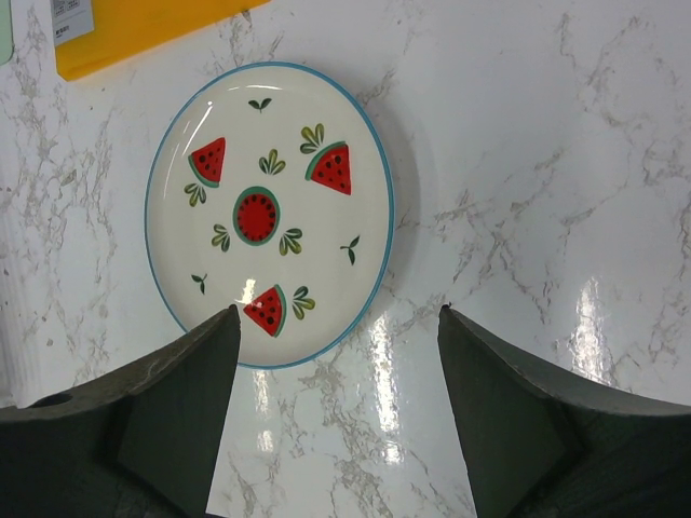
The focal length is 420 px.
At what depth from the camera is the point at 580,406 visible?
6.4 centimetres

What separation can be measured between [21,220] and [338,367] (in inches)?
15.33

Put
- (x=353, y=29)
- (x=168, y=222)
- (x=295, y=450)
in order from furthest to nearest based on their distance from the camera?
(x=168, y=222) > (x=295, y=450) > (x=353, y=29)

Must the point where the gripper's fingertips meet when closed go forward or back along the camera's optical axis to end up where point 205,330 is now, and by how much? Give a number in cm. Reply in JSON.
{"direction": "back", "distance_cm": 2.9}

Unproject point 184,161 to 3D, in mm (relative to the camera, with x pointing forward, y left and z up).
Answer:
(322, 122, 76)

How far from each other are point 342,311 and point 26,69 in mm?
427

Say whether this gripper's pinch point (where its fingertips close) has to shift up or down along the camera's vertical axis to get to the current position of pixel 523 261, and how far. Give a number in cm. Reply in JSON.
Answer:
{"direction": "up", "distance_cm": 2.0}

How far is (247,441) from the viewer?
31.7cm

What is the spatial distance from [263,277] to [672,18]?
0.875ft

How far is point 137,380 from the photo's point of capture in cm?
8.6

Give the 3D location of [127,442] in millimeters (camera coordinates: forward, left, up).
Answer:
(72, 37, -32)

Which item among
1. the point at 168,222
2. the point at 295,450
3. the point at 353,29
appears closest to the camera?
the point at 353,29

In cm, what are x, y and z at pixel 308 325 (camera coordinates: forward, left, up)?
(28.1, 2.3, -4.3)

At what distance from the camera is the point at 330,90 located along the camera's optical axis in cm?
25.9

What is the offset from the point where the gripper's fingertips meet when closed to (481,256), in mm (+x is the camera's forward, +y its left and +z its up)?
(92, -80, 23)

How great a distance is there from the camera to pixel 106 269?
0.38 m

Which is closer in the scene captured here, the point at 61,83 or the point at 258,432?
the point at 258,432

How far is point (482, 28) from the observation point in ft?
0.78

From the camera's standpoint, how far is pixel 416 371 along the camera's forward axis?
0.851ft

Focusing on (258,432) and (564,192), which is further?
(258,432)

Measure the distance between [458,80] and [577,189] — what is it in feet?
0.30

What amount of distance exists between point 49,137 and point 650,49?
49.1 cm

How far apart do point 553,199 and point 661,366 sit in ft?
0.32

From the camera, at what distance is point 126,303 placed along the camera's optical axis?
372 mm

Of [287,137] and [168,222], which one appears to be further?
[168,222]

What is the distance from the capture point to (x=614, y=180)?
0.695 feet

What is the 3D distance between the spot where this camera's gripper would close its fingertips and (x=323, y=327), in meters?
0.13
